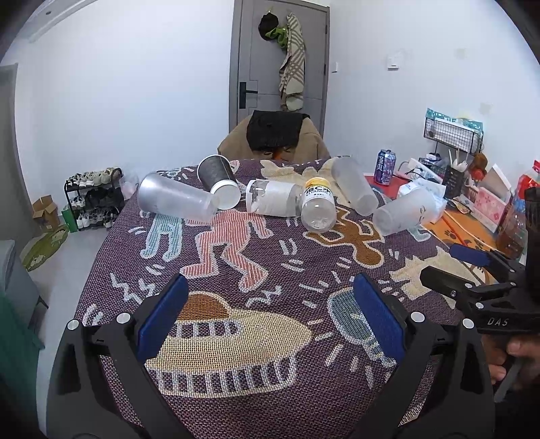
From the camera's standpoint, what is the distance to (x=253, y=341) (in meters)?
0.191

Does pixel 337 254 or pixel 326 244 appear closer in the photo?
pixel 337 254

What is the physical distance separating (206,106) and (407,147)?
4.954ft

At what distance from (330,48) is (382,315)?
212.9 cm

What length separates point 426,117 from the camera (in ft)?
2.127

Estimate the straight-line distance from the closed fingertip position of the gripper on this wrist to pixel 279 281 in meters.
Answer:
0.150

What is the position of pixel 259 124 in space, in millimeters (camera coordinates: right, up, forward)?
(-60, 491, 1035)

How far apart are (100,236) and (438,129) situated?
2.445 metres

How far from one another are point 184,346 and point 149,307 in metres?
0.142

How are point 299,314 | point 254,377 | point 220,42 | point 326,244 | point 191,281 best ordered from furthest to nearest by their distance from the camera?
1. point 220,42
2. point 326,244
3. point 191,281
4. point 299,314
5. point 254,377

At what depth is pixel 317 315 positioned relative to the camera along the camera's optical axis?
223 mm

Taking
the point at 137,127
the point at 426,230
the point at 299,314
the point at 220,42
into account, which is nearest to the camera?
the point at 299,314

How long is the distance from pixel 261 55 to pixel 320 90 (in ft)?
2.076

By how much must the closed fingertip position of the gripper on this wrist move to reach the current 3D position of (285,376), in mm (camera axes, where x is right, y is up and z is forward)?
(15, -121, 28)

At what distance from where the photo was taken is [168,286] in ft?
0.305

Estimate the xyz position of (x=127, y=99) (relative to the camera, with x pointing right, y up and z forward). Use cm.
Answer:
(-120.5, 98.5, 123.3)

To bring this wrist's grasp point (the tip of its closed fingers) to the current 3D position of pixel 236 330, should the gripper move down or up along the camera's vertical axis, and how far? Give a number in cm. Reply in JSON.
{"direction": "down", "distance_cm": 9.0}

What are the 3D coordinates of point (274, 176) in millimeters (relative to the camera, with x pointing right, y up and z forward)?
(12, 115, 589)

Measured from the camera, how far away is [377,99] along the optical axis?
1.090m

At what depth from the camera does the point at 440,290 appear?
117 mm

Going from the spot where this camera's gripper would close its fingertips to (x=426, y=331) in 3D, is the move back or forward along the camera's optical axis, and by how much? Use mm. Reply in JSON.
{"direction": "back", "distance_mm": 76}

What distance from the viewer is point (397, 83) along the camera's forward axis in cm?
88.1

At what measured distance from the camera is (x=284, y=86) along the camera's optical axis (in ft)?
4.831

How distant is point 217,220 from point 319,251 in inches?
7.78

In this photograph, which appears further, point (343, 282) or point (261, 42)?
point (261, 42)

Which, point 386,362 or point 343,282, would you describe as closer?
point 386,362

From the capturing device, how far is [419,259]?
0.300 meters
